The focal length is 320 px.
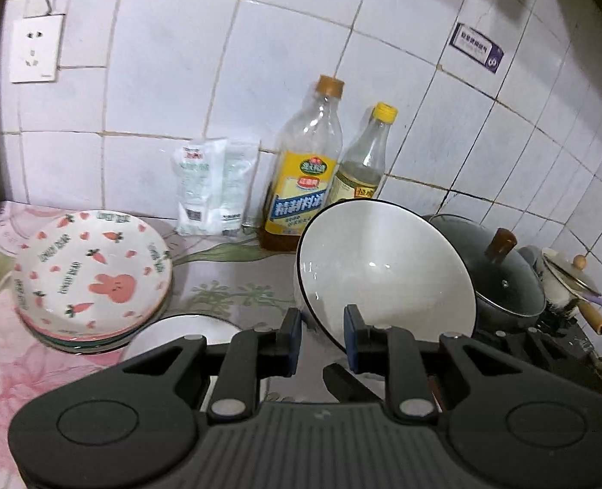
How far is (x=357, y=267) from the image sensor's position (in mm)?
207

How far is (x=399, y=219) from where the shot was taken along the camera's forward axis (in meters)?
0.207

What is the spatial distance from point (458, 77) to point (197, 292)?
19.94 inches

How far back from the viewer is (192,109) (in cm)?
38.5

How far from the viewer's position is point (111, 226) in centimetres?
37.1

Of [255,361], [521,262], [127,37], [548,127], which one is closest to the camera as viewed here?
[255,361]

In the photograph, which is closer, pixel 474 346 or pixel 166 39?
pixel 474 346

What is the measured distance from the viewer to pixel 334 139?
0.409 metres

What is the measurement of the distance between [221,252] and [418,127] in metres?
0.366

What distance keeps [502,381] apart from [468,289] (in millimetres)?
137

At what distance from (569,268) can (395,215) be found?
0.706m

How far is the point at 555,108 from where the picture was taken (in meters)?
0.491

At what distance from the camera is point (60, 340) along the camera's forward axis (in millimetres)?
226

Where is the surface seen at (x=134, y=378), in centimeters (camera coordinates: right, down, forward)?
(-4.2, 3.3, 6.7)

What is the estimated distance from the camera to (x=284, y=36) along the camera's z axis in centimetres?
34.7

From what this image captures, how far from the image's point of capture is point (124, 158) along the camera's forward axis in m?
0.402

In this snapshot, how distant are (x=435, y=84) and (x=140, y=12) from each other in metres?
0.439

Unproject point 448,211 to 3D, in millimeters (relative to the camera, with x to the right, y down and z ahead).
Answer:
(307, -69, 618)

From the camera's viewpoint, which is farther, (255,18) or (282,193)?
(282,193)

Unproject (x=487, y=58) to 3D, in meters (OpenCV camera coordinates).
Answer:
(0.308, -0.313, 0.404)

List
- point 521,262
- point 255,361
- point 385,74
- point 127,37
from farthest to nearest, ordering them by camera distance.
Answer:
point 521,262 → point 385,74 → point 127,37 → point 255,361

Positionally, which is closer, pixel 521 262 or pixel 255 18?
pixel 255 18

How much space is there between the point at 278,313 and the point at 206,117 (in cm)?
27.6
